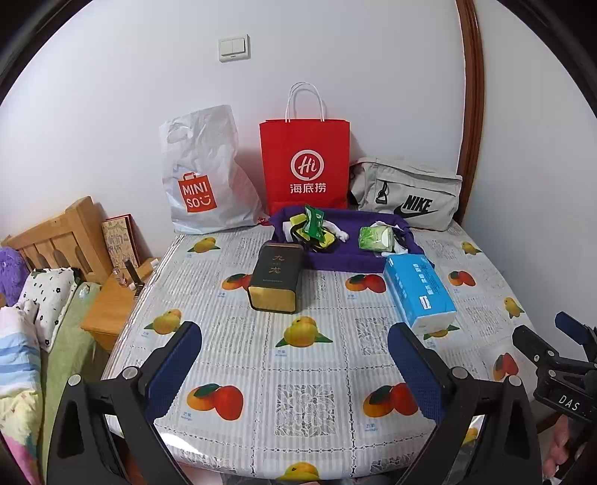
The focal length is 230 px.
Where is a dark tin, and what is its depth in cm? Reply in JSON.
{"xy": [276, 278], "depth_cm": 37.1}
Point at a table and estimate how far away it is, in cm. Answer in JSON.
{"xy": [317, 403], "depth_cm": 26.4}
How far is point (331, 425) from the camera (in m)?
0.237
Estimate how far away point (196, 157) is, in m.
0.447
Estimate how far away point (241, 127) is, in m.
0.586
